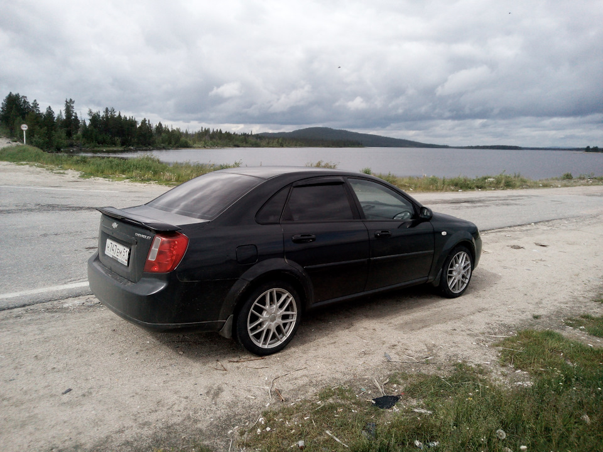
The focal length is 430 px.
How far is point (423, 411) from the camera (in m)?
2.91
